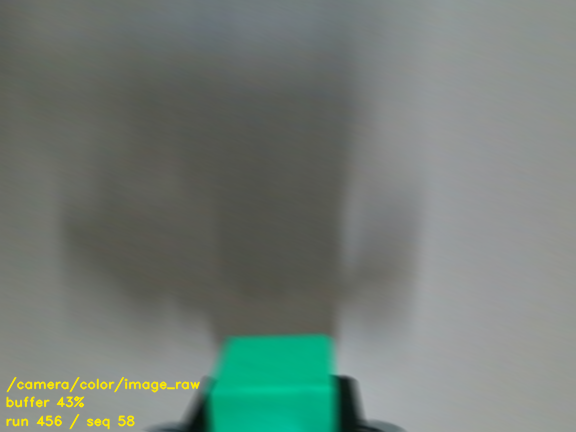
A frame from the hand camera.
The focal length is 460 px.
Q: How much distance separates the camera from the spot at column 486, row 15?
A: The camera is 167 mm from the spot at column 486, row 15.
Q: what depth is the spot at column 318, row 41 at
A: 167 mm or so.
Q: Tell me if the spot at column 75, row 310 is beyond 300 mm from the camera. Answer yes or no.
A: no
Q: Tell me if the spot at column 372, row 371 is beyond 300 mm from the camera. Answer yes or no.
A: no
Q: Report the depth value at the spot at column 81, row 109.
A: Approximately 169 mm.
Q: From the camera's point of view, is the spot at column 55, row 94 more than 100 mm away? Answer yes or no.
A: yes
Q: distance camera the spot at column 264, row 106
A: I'd estimate 170 mm.
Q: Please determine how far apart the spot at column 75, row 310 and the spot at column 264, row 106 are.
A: Just about 107 mm.
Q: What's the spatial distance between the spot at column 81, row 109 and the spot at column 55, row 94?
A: They're about 10 mm apart.
